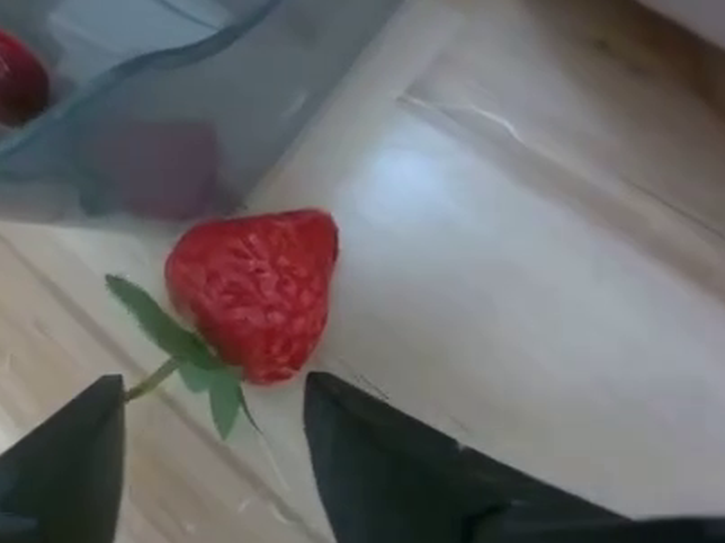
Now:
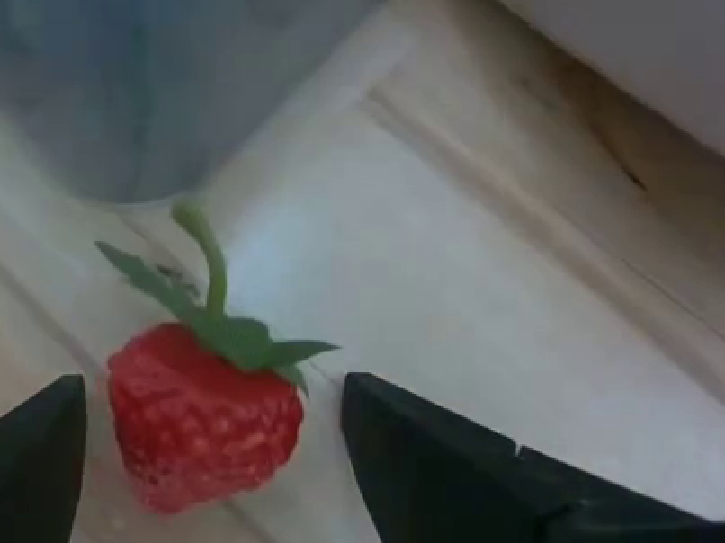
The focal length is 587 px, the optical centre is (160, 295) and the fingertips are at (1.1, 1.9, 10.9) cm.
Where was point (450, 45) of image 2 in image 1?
[507, 16]
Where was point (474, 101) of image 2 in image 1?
[535, 78]
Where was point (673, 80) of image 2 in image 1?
out of view
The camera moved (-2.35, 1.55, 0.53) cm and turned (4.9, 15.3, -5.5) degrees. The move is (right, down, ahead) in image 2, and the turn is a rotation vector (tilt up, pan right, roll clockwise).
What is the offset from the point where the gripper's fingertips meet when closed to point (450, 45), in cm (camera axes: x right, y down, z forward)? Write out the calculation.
Same point in image 1: (507, 16)
Lens distortion: small
With the camera's turn undone = (507, 16) rotated by (-4.9, -15.3, 5.5) degrees = (332, 124)
Parallax in x = 332 - 450 = -118 px
Pixels from centre = 332 - 160 = 172 px
Depth = (focal length * move right - pixels from centre * move ahead) / parallax = (587 * (-2.35) - 172 * 0.53) / (-118) = (-1379.45 - 91.16) / (-118) = -1470.61 / (-118) = 12.5 cm
Right of the camera = (x - centre x) * depth / focal length = (450 - 160) * 12.5 / 587 = 6.2 cm
Down from the camera = (y - centre y) * depth / focal length = (45 - 295) * 12.5 / 587 = -5.3 cm
From the fingertips = (right, down, depth) - fingertips = (6.2, -5.3, 12.5) - (1.1, 1.9, 10.9) = (5.1, -7.2, 1.6) cm
Between the fingers? no
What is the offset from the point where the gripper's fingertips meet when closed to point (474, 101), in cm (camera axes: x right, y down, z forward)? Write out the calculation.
Same point in image 1: (535, 78)
Lens distortion: small
With the camera's turn undone = (535, 78) rotated by (-4.9, -15.3, 5.5) degrees = (350, 180)
Parallax in x = 350 - 474 = -124 px
Pixels from centre = 350 - 160 = 190 px
Depth = (focal length * move right - pixels from centre * move ahead) / parallax = (587 * (-2.35) - 190 * 0.53) / (-124) = (-1379.45 - 100.7) / (-124) = -1480.15 / (-124) = 11.9 cm
Right of the camera = (x - centre x) * depth / focal length = (474 - 160) * 11.9 / 587 = 6.4 cm
Down from the camera = (y - centre y) * depth / focal length = (101 - 295) * 11.9 / 587 = -3.9 cm
From the fingertips = (right, down, depth) - fingertips = (6.4, -3.9, 11.9) - (1.1, 1.9, 10.9) = (5.3, -5.8, 1.0) cm
Between the fingers? no
